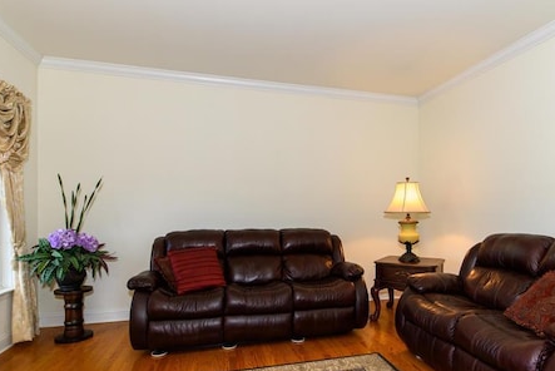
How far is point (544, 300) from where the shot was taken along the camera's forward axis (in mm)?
2045

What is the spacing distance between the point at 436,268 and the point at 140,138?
137 inches

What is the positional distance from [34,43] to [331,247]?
11.2ft

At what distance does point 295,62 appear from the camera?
3814mm

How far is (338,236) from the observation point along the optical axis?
4498mm

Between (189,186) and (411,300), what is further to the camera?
(189,186)

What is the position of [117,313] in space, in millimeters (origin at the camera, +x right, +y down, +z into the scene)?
(-1702, 1394, 3971)

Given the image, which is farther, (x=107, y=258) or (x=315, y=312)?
(x=107, y=258)

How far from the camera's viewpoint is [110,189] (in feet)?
13.4

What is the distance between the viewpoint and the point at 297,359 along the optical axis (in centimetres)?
283

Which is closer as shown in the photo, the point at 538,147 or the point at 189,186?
the point at 538,147

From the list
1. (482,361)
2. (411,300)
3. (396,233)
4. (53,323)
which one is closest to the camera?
(482,361)

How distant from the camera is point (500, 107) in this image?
340 centimetres

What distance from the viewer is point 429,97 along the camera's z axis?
456 centimetres

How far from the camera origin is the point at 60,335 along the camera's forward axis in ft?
11.4

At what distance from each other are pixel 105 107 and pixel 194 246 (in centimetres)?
178

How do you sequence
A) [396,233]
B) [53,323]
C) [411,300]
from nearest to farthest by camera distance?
[411,300]
[53,323]
[396,233]

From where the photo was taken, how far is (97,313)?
3.93 m

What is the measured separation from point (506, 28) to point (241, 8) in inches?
85.8

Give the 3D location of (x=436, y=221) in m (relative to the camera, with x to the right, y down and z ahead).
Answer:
(2.00, 0.45, 4.32)

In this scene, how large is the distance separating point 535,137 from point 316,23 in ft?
6.99

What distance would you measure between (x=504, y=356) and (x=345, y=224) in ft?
9.20

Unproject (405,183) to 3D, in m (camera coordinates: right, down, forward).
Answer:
(1.44, -0.01, 3.92)
